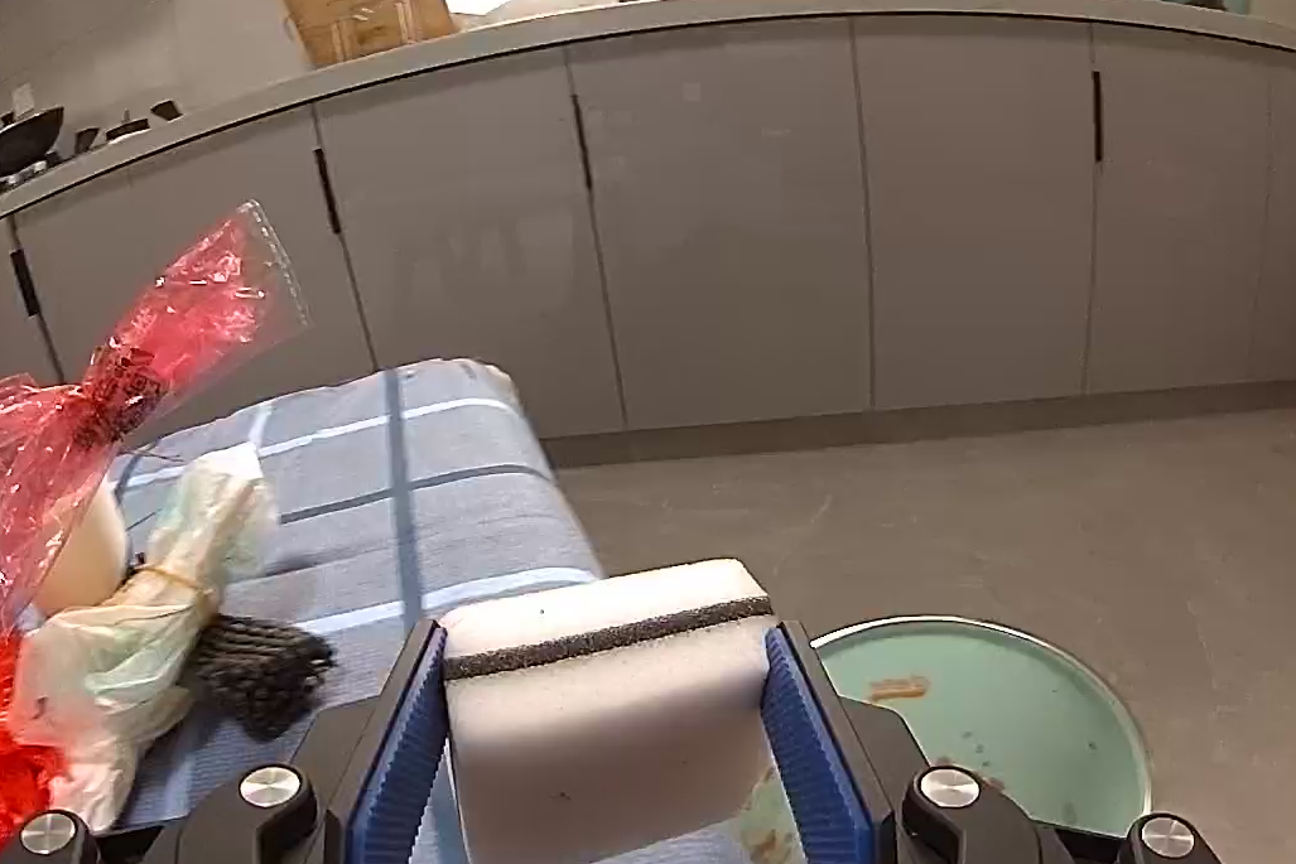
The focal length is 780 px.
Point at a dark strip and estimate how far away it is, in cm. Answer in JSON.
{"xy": [608, 640], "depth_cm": 11.7}
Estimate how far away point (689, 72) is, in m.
1.047
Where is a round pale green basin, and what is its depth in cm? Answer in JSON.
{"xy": [1040, 730], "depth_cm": 37.4}
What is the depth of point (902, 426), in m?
1.283
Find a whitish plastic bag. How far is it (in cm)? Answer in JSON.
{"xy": [144, 652], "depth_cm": 25.3}
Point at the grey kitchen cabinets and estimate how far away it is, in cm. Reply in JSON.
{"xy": [726, 225], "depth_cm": 115.5}
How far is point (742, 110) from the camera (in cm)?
106.4
